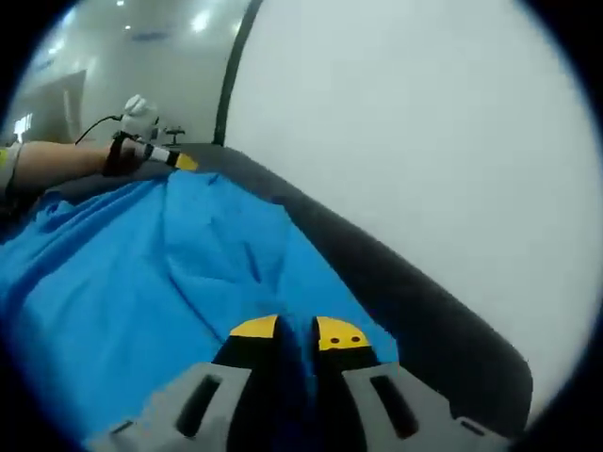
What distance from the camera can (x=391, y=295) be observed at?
0.201 meters

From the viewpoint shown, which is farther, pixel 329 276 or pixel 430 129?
pixel 430 129

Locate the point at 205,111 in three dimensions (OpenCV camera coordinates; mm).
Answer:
(-445, -533, 750)

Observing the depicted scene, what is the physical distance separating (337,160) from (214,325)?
0.341 meters

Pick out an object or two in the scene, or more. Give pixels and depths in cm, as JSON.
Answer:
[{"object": "blue cloth", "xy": [141, 282], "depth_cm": 12.1}]

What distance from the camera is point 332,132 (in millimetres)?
361

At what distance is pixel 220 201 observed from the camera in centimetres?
27.9

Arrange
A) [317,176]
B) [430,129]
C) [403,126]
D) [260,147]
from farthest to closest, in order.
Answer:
[260,147] > [317,176] > [403,126] > [430,129]

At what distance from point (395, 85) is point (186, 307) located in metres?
0.387

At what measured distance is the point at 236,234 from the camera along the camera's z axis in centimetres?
22.1

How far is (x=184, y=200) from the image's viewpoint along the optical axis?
0.827 feet

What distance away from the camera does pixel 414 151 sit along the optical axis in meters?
0.244

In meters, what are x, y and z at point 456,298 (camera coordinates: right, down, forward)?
(0.226, 0.108, 0.208)

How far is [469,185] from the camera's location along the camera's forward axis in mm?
187

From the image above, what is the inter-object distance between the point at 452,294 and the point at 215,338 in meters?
0.302

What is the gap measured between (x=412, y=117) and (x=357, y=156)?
123 mm

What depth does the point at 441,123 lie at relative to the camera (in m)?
0.199

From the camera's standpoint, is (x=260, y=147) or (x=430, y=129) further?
(x=260, y=147)
